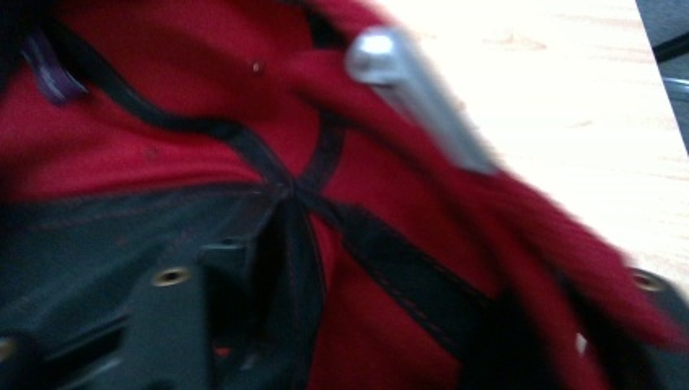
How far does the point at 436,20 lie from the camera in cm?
23.7

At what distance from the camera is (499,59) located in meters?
0.213

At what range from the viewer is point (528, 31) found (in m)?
0.228

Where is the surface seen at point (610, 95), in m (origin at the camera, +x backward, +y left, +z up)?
(-0.195, -0.148, 0.055)

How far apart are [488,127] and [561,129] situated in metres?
0.038

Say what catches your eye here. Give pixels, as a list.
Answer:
- silver clasp (415,90)

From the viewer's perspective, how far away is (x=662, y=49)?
954mm

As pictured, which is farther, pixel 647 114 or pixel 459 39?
pixel 459 39

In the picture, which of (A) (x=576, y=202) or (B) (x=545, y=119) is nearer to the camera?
(A) (x=576, y=202)

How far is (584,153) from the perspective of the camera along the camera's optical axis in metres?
0.174

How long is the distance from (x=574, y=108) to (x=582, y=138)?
0.022 m

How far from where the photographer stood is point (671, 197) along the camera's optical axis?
0.521ft

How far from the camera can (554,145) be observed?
0.177 meters

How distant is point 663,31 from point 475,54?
1457 millimetres

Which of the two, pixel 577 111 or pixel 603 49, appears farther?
pixel 603 49

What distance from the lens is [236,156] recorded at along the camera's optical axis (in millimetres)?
166

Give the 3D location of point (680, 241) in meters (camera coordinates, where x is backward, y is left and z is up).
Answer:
(-0.147, -0.141, -0.020)
